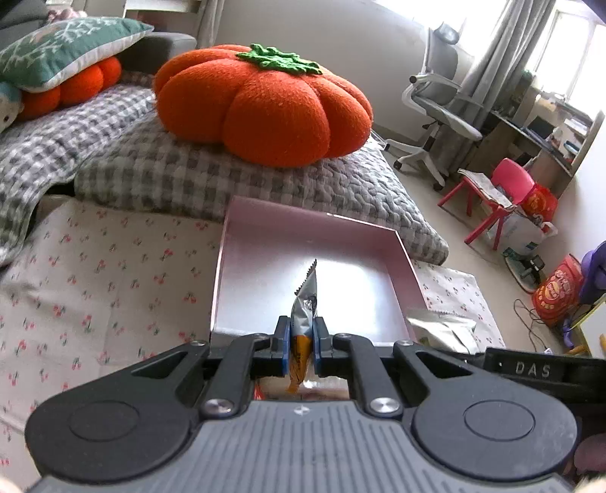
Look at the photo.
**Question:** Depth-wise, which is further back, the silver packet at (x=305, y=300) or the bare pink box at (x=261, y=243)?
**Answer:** The bare pink box

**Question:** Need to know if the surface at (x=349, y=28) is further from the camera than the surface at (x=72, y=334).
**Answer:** Yes

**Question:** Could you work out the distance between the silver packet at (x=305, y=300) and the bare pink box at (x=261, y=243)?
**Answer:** 0.238 m

